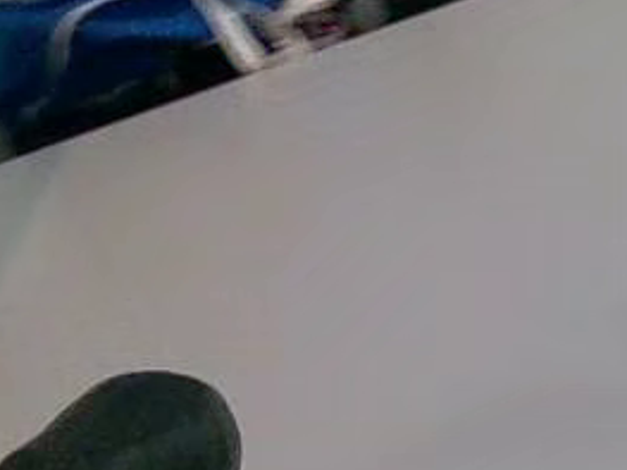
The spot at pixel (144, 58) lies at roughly 37.2 in from the camera.
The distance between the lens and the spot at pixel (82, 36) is 36.3 in.
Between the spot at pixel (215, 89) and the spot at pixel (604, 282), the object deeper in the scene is the spot at pixel (215, 89).
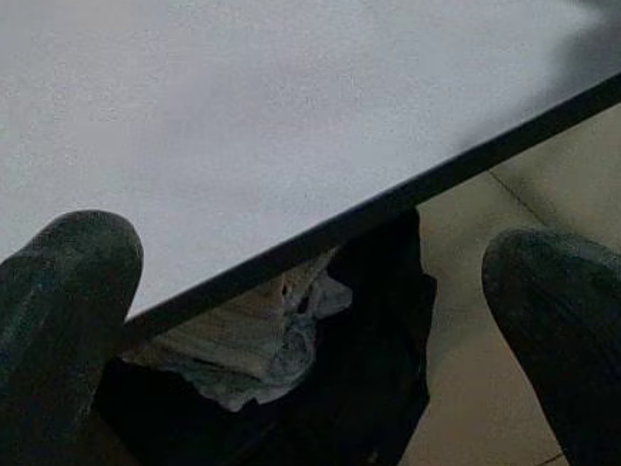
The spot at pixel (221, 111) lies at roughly 10.0 in from the camera.
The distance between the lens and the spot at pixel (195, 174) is 9.2 in.
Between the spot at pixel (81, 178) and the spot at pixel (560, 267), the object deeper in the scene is the spot at pixel (81, 178).
